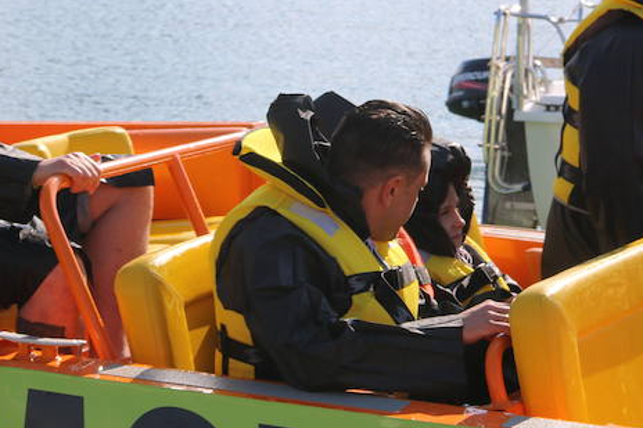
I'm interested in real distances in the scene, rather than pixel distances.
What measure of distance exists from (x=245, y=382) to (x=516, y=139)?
12.4 meters

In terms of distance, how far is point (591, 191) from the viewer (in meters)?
7.13

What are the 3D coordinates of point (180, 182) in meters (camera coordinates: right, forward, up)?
(-0.35, 7.89, 0.08)

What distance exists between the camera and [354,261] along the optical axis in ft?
19.3

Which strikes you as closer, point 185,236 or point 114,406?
point 114,406

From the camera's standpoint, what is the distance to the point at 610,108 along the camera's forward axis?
6954 millimetres

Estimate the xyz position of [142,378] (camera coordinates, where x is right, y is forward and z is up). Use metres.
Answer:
(-0.34, 5.92, -0.31)

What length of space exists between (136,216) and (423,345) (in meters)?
1.79

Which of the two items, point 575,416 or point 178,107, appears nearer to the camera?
point 575,416

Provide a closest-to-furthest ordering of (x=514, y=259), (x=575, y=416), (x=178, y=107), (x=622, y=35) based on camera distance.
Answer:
(x=575, y=416), (x=622, y=35), (x=514, y=259), (x=178, y=107)

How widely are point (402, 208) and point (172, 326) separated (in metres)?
0.60

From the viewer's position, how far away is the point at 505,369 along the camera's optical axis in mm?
6268

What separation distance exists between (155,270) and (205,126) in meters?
4.39

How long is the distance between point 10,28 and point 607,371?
34.0 metres

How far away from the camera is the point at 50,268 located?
700cm

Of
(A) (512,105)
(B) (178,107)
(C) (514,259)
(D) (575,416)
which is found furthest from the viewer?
(B) (178,107)

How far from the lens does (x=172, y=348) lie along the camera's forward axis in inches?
244

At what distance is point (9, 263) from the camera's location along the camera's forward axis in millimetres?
6969

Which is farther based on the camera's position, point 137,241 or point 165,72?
point 165,72

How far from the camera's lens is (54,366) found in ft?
20.0

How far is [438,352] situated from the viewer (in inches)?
228

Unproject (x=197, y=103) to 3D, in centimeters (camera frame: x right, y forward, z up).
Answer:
(-126, 3212, 113)

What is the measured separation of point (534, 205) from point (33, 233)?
11326 mm
